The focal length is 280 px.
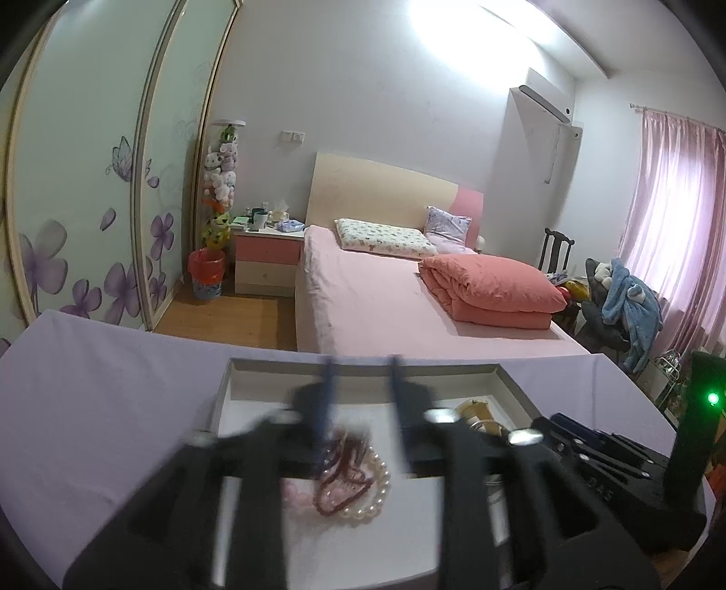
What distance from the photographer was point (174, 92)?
913 millimetres

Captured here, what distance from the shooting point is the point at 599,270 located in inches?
59.86

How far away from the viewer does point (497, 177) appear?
2178 millimetres

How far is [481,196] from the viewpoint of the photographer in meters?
2.158

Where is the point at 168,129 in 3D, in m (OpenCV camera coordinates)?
(-1.033, -0.890, 1.017)

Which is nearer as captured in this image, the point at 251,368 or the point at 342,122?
the point at 251,368

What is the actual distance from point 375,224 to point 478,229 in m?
0.965

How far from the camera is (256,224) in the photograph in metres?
1.701

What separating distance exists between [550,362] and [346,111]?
6.552 ft

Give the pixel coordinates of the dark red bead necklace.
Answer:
(345, 477)

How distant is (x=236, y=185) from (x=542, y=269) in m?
2.802

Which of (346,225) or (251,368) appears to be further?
(346,225)

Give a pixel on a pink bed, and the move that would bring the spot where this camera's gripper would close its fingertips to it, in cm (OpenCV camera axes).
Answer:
(408, 299), offset (21.2, -2.0, 113.3)

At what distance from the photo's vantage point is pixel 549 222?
252.8 cm

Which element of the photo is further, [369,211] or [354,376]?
[369,211]

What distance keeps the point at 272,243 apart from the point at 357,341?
1075 millimetres

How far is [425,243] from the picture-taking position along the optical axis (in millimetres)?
1852

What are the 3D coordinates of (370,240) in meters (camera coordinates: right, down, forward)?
(0.051, -0.336, 1.679)

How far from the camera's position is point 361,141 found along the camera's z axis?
6.006 feet

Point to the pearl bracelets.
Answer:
(372, 493)
